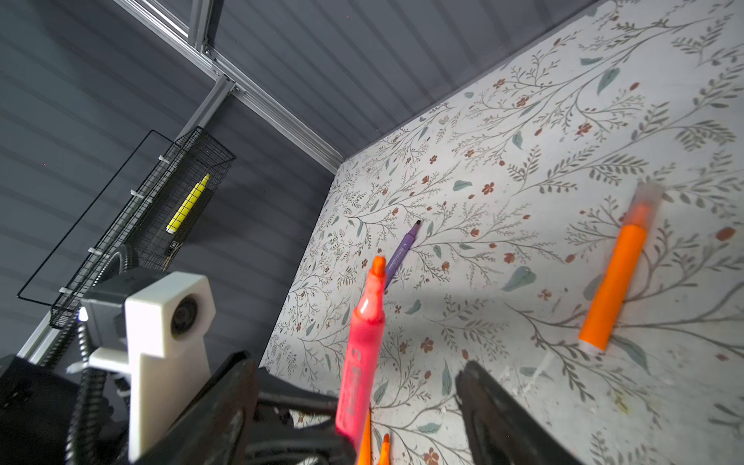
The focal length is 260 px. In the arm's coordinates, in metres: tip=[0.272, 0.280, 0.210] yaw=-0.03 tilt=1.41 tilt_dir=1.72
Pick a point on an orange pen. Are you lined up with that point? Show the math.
Orange pen: at (598, 326)
Going straight down, the gripper lands at: (562, 457)
Error right in the picture ≈ 0.065 m
Error up in the picture ≈ 0.059 m
Picture right, in the arm's axes = (cos(yaw), sin(yaw)) = (cos(-0.03), sin(-0.03)) = (1.000, -0.030)
Picture up, in the arm's axes = (-sin(yaw), cos(yaw)) = (0.030, 1.000)
Move = error right × picture right + error up × picture up = 0.065 × (1.000, -0.030) + 0.059 × (0.030, 1.000) = (0.067, 0.057) m
Target = tip + move = (0.272, 0.280) + (0.067, 0.057) = (0.339, 0.337) m
Distance to move = √(0.067² + 0.057²) = 0.088 m
Lined up (within 0.02 m)? 0.088 ≥ 0.02, so no
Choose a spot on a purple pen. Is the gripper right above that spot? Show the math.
Purple pen: at (409, 238)
Going straight down, the gripper lands at: (562, 457)
Error right in the picture ≈ -0.071 m
Error up in the picture ≈ 0.253 m
Picture right, in the arm's axes = (cos(yaw), sin(yaw)) = (cos(-0.03), sin(-0.03)) = (1.000, -0.030)
Picture up, in the arm's axes = (-sin(yaw), cos(yaw)) = (0.030, 1.000)
Move = error right × picture right + error up × picture up = -0.071 × (1.000, -0.030) + 0.253 × (0.030, 1.000) = (-0.063, 0.255) m
Target = tip + move = (0.272, 0.280) + (-0.063, 0.255) = (0.209, 0.535) m
Distance to move = √((-0.063)² + 0.255²) = 0.263 m
Lined up (within 0.02 m)? 0.263 ≥ 0.02, so no
